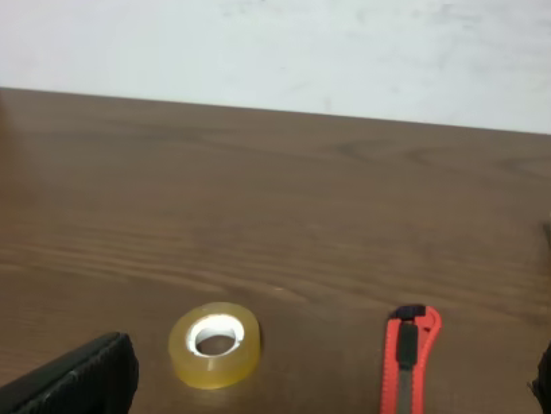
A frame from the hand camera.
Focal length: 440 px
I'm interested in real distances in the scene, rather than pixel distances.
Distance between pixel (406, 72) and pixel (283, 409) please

44.3 cm

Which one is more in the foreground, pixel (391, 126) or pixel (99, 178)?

pixel (99, 178)

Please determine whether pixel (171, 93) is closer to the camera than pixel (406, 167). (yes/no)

no

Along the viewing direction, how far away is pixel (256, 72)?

60.2 cm

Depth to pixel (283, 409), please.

26.0 cm

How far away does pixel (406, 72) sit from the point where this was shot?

54.8 cm

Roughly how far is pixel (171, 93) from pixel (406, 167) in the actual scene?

36.0 cm

